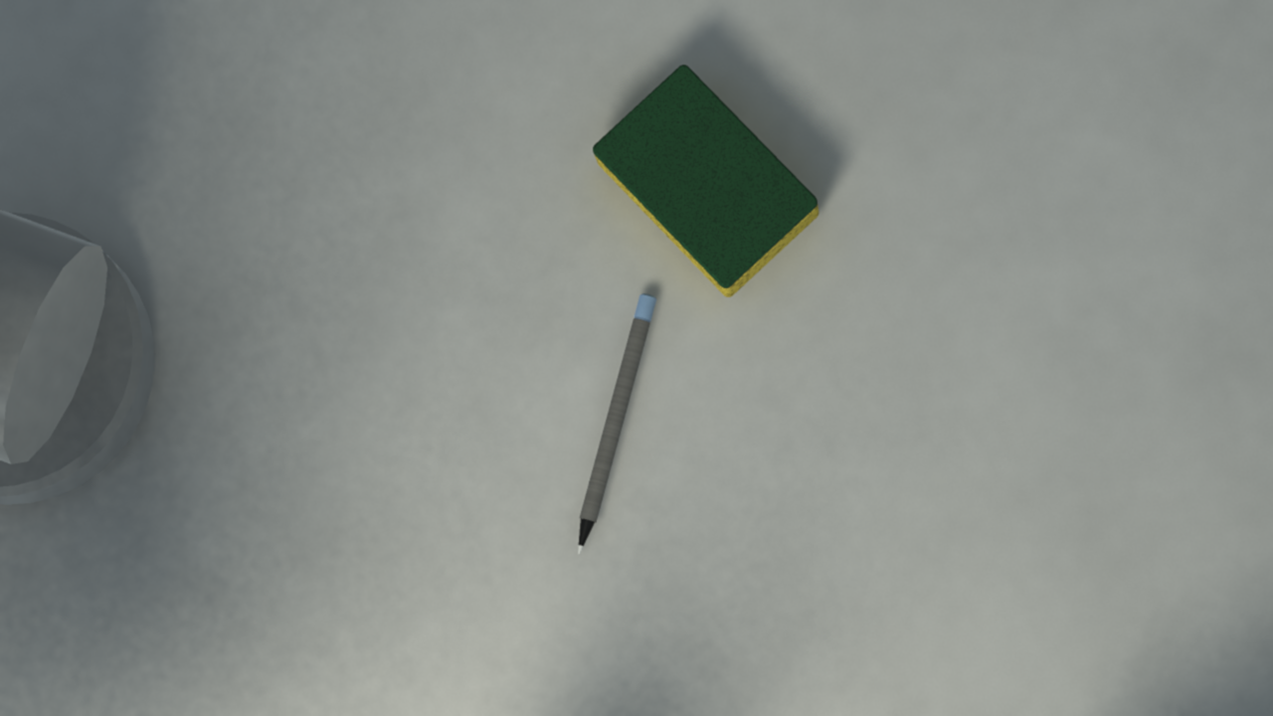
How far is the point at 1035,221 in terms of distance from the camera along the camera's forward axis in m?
1.758

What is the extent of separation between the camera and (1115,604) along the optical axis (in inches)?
67.86

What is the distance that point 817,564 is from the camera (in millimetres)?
1738

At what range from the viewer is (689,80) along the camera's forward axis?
5.756 ft

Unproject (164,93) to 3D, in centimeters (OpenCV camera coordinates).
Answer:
(-23.1, -12.9, 180.4)

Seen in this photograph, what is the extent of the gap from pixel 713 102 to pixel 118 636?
0.381 m

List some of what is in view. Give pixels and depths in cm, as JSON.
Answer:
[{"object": "pen", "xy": [616, 416], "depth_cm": 175.0}]

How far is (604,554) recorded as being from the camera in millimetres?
1747

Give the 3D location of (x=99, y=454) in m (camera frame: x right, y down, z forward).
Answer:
(-0.254, 0.046, 1.748)

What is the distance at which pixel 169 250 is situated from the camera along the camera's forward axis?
5.873 feet

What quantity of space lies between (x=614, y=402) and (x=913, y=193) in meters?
0.175

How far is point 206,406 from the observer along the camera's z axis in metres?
1.775

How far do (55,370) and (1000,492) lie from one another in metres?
0.444

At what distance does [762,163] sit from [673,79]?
0.195 feet

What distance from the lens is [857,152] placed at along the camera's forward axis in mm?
1771
